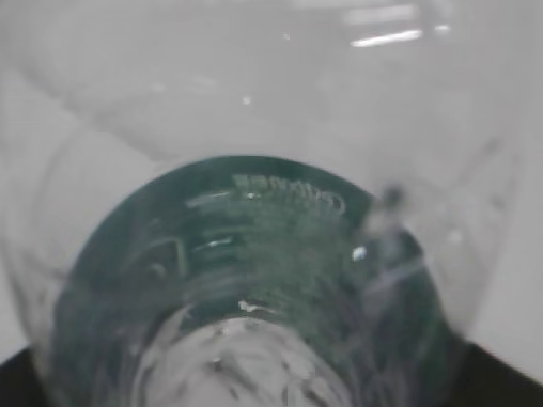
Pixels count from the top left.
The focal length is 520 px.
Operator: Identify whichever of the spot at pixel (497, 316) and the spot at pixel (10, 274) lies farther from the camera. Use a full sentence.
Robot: Of the spot at pixel (497, 316) and the spot at pixel (10, 274), the one with the larger depth is the spot at pixel (497, 316).
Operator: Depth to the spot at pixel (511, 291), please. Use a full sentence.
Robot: Measured from the camera, the spot at pixel (511, 291) is 18.9 inches away.
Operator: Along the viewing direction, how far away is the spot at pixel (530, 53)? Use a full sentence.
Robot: The camera depth at the spot at pixel (530, 53) is 16.1 inches.
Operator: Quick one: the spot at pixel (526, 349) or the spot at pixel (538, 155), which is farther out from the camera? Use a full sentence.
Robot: Checking the spot at pixel (538, 155) against the spot at pixel (526, 349), the farther from the camera turns out to be the spot at pixel (526, 349).
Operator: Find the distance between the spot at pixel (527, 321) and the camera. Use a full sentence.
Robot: The range from the camera to the spot at pixel (527, 321) is 19.0 inches.
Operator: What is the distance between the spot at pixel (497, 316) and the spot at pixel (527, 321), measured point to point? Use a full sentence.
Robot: As the crow flies, the spot at pixel (497, 316) to the spot at pixel (527, 321) is 0.9 inches.
